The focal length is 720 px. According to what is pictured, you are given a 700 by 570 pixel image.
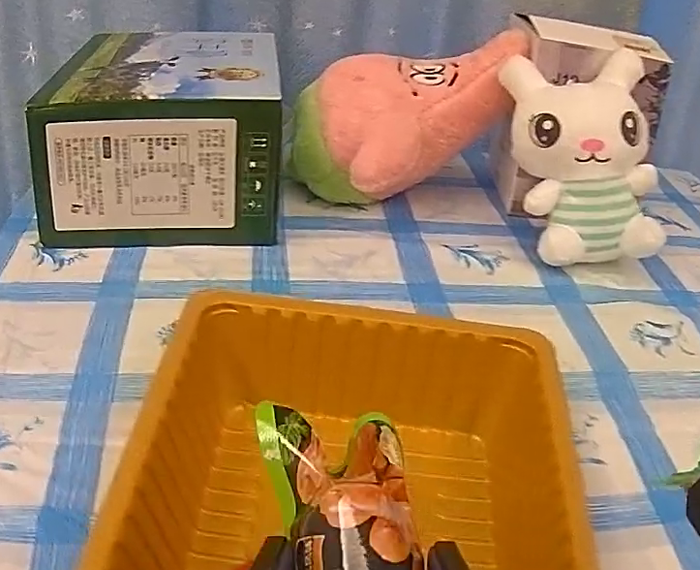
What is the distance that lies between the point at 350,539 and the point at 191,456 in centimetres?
24.0

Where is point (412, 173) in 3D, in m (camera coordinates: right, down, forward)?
(0.057, -0.103, 0.653)

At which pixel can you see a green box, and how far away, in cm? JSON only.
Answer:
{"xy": [157, 156], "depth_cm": 55.1}

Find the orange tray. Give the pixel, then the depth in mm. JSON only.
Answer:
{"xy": [539, 447], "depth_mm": 357}

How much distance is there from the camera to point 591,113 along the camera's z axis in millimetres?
574

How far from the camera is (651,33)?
2.726 ft

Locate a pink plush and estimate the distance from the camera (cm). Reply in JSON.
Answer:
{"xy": [404, 112], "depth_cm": 63.4}

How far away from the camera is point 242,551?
0.347m

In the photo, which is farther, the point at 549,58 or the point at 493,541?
the point at 549,58

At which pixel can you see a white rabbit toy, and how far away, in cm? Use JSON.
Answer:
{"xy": [588, 156], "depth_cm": 57.7}

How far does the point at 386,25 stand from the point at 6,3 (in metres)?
0.530

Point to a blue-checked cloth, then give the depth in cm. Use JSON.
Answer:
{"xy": [16, 389], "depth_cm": 42.8}

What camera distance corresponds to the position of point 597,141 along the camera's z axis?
0.572 meters

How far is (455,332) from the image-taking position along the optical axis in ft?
1.366

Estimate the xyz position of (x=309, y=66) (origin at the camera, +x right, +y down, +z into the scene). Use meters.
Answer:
(-0.052, -0.279, 0.890)

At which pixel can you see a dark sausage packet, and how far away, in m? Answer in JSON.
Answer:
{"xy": [355, 544], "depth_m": 0.141}

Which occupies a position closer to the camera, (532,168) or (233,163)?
(233,163)

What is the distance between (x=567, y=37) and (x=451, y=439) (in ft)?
1.322

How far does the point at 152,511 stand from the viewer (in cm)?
30.8

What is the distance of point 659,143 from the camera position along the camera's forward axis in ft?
2.950

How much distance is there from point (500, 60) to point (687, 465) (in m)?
0.393

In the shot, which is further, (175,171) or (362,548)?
(175,171)

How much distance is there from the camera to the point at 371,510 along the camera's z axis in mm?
149
